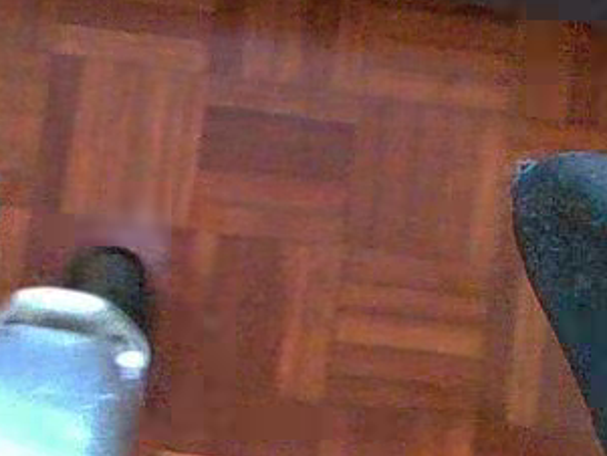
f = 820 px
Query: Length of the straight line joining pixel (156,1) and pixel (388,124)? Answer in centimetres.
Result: 22.5
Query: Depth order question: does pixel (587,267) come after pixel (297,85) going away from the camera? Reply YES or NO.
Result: NO
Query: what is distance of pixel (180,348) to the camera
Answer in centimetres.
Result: 68.5
